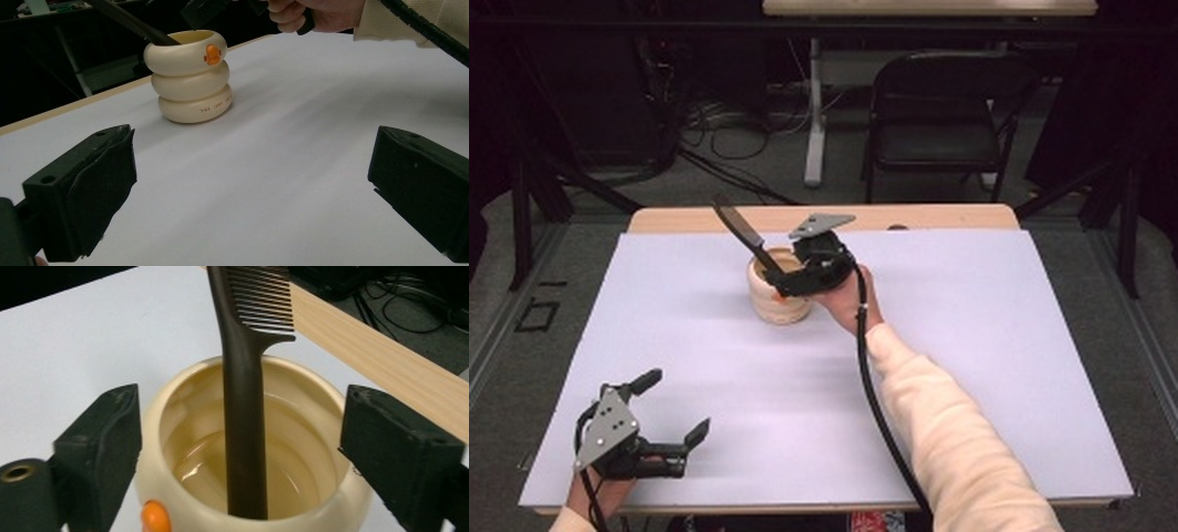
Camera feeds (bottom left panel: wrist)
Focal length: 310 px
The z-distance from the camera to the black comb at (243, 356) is 11.9 cm.
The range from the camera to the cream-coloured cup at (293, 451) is 17.8 cm.
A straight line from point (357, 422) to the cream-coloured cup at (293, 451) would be 9.1 cm long.
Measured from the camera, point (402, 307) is 153.7 cm away.
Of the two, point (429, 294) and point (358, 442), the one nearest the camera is point (358, 442).
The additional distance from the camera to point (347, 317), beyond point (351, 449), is 28.4 cm.
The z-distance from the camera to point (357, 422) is 9.0 cm.
